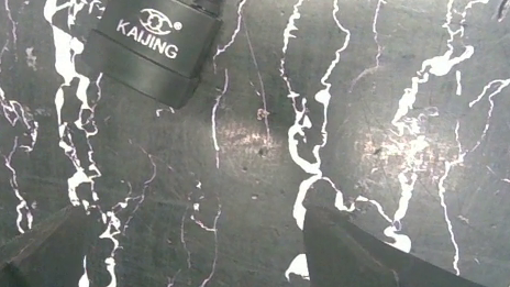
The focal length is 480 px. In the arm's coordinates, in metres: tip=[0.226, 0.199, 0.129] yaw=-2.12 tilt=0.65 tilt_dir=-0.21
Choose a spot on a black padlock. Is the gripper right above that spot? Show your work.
Black padlock: at (150, 42)
Spot straight below the gripper: (235, 132)
Offset right in the picture ≈ -0.037 m
Offset up in the picture ≈ 0.049 m
Picture right, in the arm's axes = (cos(yaw), sin(yaw)) = (cos(-2.12), sin(-2.12)) = (-0.522, -0.853)
Picture up, in the arm's axes = (-sin(yaw), cos(yaw)) = (0.853, -0.522)
Move = offset right · picture right + offset up · picture up = -0.037 · (-0.522, -0.853) + 0.049 · (0.853, -0.522) = (0.061, 0.006) m
Goal = tip + move = (0.226, 0.199) + (0.061, 0.006) = (0.287, 0.205) m
Distance to move = √(0.061² + 0.006²) = 0.061 m
Lined up (within 0.02 m)? 0.061 ≥ 0.02, so no
